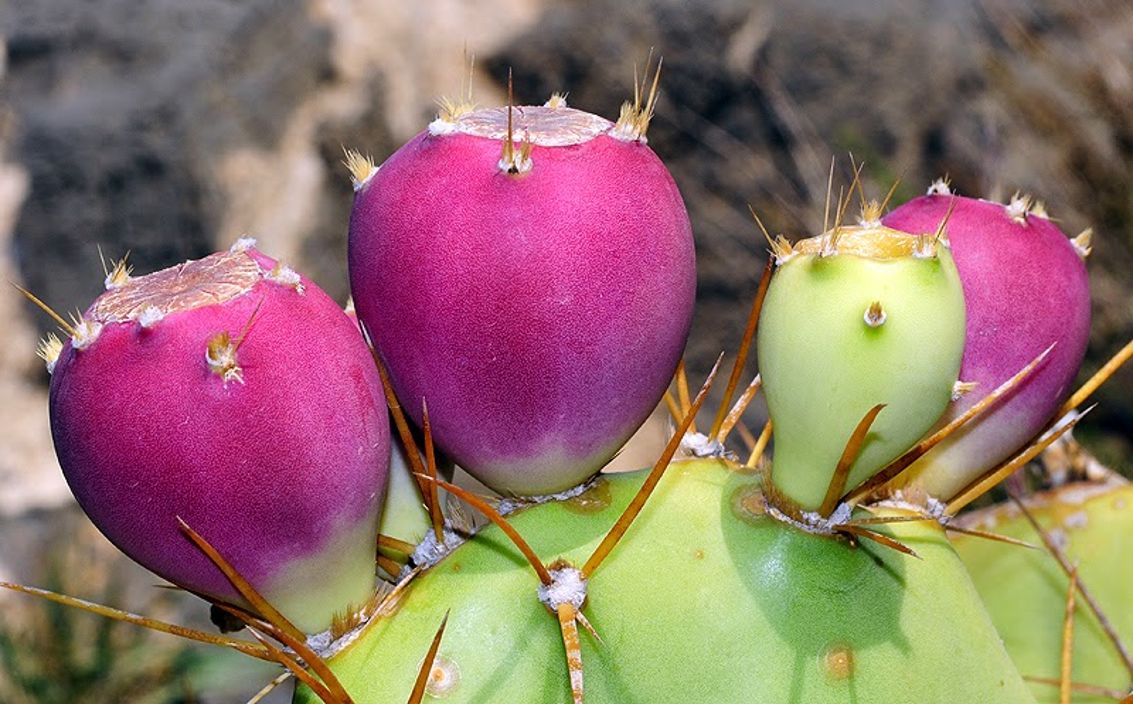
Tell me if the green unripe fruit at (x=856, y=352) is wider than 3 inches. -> No
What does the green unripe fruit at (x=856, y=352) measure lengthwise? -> 1.7 inches
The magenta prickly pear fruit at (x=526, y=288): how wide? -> 2.0 inches
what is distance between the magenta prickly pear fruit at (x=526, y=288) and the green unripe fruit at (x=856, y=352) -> 2.0 inches
